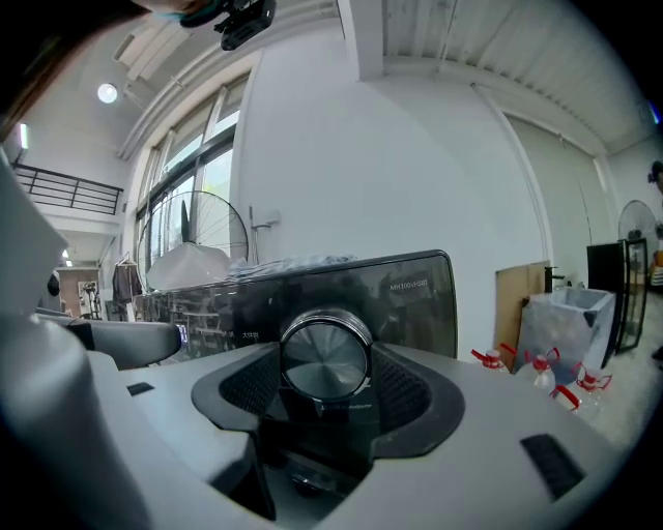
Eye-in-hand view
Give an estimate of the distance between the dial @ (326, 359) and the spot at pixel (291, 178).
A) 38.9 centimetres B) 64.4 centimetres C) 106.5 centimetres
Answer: C
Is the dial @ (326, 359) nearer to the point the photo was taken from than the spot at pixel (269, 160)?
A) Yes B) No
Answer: A
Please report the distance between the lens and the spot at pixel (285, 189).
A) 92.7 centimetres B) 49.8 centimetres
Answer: A
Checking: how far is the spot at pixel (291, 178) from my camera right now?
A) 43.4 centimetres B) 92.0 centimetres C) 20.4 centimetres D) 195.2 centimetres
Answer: B
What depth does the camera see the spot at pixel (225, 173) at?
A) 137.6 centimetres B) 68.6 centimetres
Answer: A
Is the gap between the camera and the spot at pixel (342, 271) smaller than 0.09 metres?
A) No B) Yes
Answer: A
